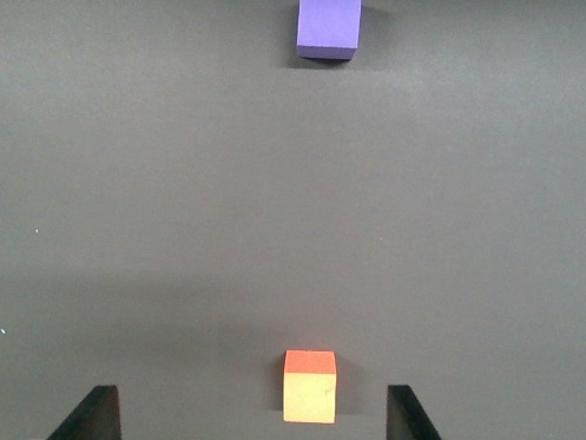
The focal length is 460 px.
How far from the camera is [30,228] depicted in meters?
0.562

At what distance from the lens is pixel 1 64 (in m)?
0.534

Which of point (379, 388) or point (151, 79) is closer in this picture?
point (151, 79)

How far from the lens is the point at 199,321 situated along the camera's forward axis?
0.571m

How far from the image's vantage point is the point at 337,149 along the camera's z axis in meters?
0.534

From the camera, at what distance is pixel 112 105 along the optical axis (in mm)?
537

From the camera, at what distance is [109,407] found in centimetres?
13.9

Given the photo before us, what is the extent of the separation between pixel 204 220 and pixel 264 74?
0.601 feet

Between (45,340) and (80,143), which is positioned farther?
(45,340)

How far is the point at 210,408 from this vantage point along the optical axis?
0.588 m

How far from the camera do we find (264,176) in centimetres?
54.2

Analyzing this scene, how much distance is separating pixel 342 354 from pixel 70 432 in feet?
1.588

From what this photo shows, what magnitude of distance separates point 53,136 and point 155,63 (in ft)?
0.505

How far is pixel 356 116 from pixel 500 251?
0.232 m

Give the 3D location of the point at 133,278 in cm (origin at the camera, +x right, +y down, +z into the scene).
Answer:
(-20.2, 7.5, 56.6)

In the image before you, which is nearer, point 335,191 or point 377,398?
point 335,191

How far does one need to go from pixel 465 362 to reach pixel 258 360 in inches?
10.13

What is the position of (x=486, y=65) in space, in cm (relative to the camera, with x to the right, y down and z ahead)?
(21.2, -17.0, 51.6)

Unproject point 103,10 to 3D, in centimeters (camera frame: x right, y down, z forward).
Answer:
(-21.8, -24.0, 52.1)

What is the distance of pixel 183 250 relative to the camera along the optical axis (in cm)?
55.9

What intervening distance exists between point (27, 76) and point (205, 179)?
0.246 metres

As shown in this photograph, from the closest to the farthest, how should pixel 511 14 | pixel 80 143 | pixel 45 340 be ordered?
pixel 511 14 → pixel 80 143 → pixel 45 340

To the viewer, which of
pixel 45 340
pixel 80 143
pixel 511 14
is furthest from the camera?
pixel 45 340
